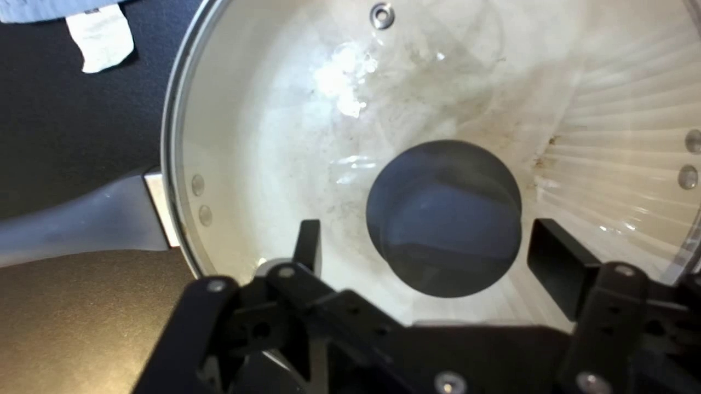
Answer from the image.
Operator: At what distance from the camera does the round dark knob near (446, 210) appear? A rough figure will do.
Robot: I'd estimate 15 centimetres.
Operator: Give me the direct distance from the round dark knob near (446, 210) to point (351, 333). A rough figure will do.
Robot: Roughly 8 centimetres.
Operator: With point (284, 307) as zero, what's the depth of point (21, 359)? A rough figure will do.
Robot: Estimated 23 centimetres.
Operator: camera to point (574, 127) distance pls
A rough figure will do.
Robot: 25 centimetres, roughly.
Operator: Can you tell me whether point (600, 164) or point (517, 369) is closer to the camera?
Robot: Should be point (517, 369).
